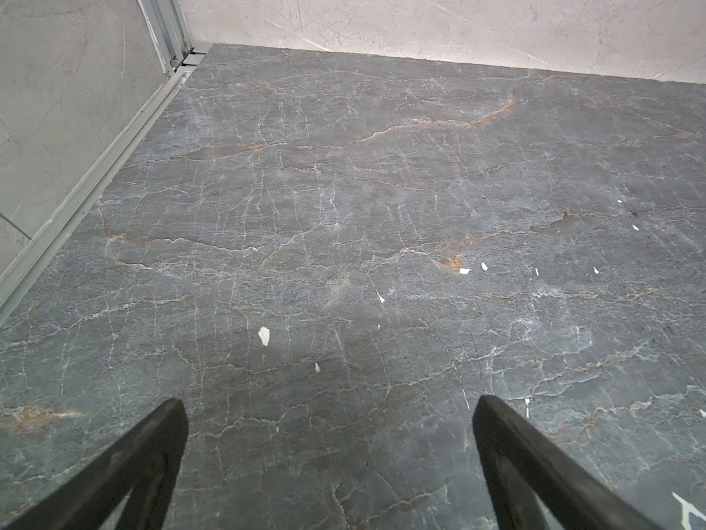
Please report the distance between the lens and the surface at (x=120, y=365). Roughly 150 mm
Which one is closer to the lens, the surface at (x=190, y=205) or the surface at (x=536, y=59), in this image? The surface at (x=190, y=205)
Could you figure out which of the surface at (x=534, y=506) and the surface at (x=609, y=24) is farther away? The surface at (x=609, y=24)
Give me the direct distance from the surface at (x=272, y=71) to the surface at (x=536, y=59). Roughly 317 mm
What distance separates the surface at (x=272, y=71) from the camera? Roughly 322 mm
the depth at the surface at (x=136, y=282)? Roughly 176 mm
